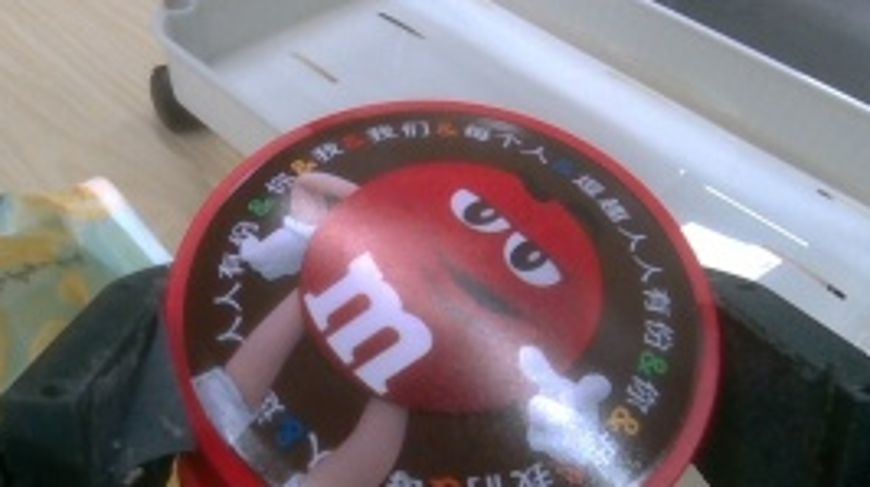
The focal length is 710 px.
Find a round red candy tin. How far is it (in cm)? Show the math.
Position in the image: (443, 308)
Edges: (181, 373), (713, 337)
Size in pixels = sqrt((713 - 181)^2 + (373 - 337)^2) = 533 px
Actual size ≈ 6.0 cm
Depth = focal length * actual size / size in pixels = 710 * 6.0 / 533 = 8.0 cm
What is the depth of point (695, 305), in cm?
8.3
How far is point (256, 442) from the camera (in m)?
0.074
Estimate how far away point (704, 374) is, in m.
0.078
